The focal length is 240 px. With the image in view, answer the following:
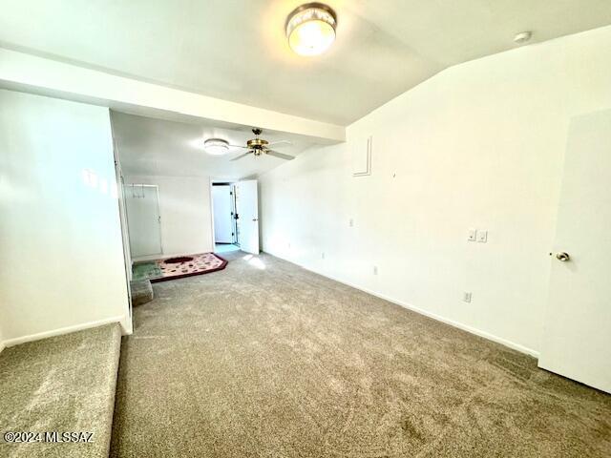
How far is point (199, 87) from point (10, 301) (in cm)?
252

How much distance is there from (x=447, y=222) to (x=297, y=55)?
2.25 metres

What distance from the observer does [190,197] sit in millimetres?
5973

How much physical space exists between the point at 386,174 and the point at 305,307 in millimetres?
2087

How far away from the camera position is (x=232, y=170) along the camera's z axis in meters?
5.77

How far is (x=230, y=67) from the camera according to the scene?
2105 mm

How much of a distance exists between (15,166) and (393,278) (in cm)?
400

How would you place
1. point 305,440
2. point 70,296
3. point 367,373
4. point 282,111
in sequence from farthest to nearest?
point 282,111, point 70,296, point 367,373, point 305,440

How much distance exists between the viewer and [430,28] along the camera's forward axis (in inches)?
71.9

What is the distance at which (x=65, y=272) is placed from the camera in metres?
2.20

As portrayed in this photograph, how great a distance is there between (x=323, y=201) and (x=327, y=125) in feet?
4.31

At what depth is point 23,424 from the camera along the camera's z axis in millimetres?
1296

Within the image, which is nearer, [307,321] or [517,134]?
[517,134]

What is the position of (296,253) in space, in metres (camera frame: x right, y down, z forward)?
(-0.20, 0.54, 5.19)

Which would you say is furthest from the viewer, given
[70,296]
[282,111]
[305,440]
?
[282,111]

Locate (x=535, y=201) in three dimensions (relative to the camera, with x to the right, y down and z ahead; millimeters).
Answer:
(1968, -233, 2018)

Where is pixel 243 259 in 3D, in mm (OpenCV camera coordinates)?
(-1498, 732, 5727)

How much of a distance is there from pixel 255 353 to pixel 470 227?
8.06 ft

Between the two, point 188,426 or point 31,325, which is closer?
point 188,426

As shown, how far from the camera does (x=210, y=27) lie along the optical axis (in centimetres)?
169

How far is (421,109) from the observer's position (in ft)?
9.00

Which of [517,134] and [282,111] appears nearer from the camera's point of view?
[517,134]

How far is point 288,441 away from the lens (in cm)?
135
